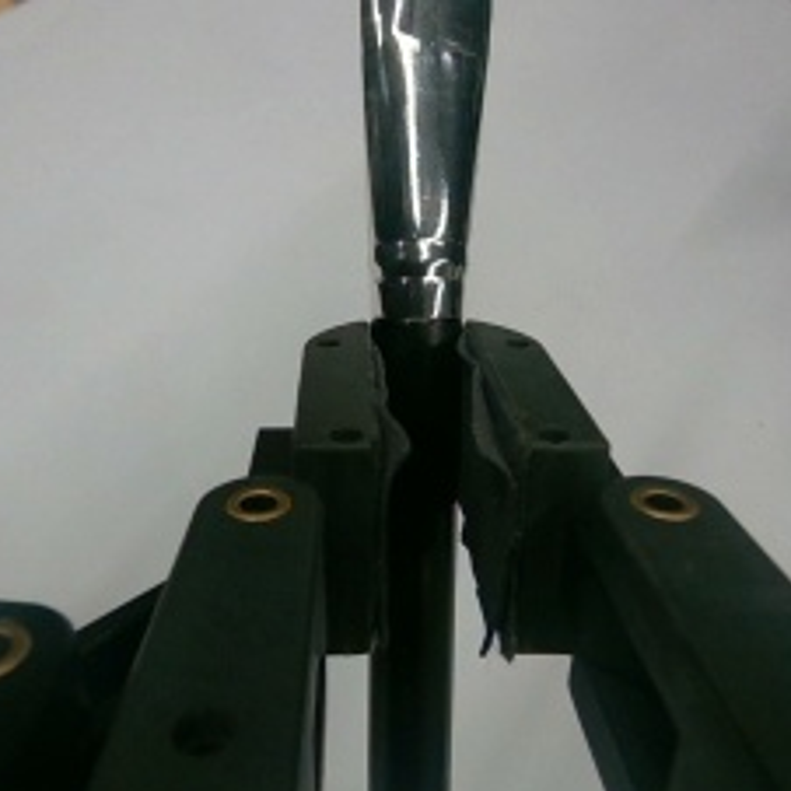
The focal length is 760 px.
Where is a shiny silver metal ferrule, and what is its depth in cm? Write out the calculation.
Position in the image: (428, 162)
Opposite edges: (369, 161), (474, 161)
Size in the image = 474 - 369 = 105 px
True size ≈ 1.2 cm
Depth = focal length × true size / size in the image = 760 × 1.2 / 105 = 8.7 cm
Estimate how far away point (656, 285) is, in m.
0.286
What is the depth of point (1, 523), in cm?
21.3
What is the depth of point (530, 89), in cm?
34.2
